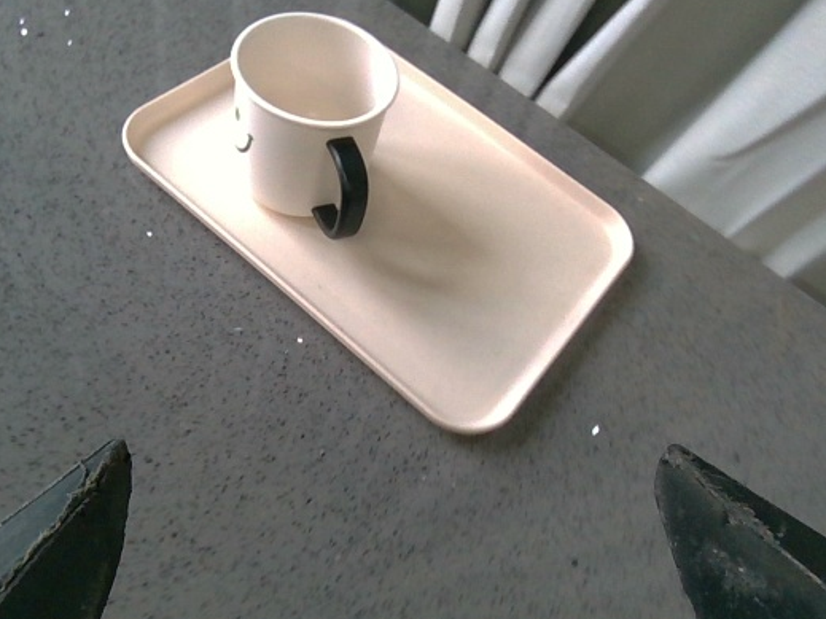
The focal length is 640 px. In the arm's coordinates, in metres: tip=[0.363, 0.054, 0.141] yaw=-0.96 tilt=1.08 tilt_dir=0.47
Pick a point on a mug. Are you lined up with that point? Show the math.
Mug: at (315, 89)
Going straight down, the gripper lands at: (240, 605)
Error right in the image ≈ 0.013 m
Error up in the image ≈ 0.259 m
Image right, in the arm's axes = (cos(yaw), sin(yaw)) = (cos(-0.96), sin(-0.96)) = (0.574, -0.819)
Image up, in the arm's axes = (-sin(yaw), cos(yaw)) = (0.819, 0.574)
Move = error right × image right + error up × image up = 0.013 × (0.574, -0.819) + 0.259 × (0.819, 0.574) = (0.220, 0.138) m
Target = tip + move = (0.363, 0.054) + (0.220, 0.138) = (0.583, 0.192) m
Length of the move = √(0.220² + 0.138²) = 0.260 m
Lined up (within 0.02 m)? 0.260 ≥ 0.02, so no
